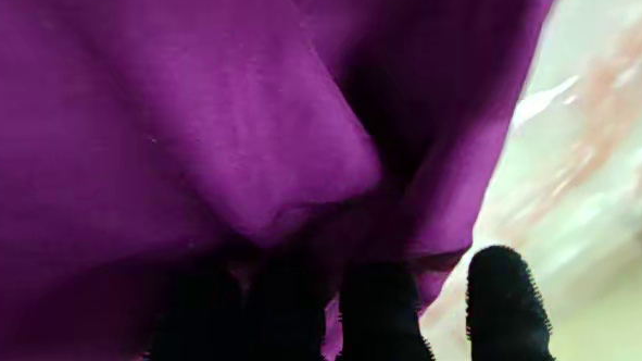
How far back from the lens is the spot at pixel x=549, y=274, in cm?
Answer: roughly 34.8 cm
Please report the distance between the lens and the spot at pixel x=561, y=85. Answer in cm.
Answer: roughly 17.5 cm
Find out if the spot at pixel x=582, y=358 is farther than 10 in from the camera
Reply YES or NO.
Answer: YES
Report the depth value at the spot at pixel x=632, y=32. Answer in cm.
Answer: roughly 17.4 cm
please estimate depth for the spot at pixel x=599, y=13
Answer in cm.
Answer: roughly 15.6 cm
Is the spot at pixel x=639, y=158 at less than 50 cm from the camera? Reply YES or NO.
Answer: YES
